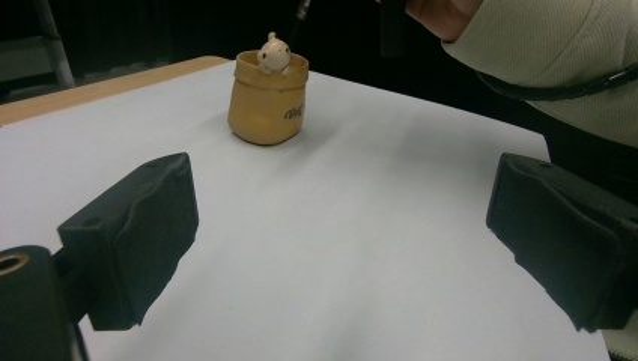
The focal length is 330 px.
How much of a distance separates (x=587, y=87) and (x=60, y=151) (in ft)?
1.535

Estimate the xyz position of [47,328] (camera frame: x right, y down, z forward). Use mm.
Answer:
(-36, 19, 42)

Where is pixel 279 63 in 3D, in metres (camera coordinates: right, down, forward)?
(-0.036, -0.104, 0.290)

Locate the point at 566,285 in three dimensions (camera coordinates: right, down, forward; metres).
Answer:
(0.055, 0.023, 0.071)

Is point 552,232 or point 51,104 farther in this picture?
point 51,104

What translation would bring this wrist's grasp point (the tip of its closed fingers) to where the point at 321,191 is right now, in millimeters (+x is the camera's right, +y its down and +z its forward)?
(-8, 8, 177)

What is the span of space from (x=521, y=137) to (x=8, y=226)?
1.786 ft

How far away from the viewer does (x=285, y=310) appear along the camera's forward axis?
0.187m

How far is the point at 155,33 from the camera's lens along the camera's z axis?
236.0 cm

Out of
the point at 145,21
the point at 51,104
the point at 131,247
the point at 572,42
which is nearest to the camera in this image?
the point at 131,247

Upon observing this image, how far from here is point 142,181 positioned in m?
0.070

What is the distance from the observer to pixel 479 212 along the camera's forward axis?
0.955 ft

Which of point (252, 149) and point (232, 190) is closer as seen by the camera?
point (232, 190)

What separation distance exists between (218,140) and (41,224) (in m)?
0.165

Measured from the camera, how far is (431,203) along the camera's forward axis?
0.294 meters

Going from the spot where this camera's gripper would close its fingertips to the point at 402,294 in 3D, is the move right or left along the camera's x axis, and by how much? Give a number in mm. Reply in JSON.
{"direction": "right", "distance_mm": 43}

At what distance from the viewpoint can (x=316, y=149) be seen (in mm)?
351

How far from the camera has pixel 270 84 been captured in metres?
0.307

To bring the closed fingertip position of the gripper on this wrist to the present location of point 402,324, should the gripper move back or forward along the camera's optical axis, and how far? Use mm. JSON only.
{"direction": "forward", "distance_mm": 78}

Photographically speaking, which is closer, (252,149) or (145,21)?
(252,149)

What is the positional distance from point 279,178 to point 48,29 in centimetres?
178.7

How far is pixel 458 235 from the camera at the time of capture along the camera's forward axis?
263mm

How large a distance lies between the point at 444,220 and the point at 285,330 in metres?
0.166

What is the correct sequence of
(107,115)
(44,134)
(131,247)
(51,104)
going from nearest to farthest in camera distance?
1. (131,247)
2. (44,134)
3. (107,115)
4. (51,104)

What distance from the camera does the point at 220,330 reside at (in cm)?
17.2

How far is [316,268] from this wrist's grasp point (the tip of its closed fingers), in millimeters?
119

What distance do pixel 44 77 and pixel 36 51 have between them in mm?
120
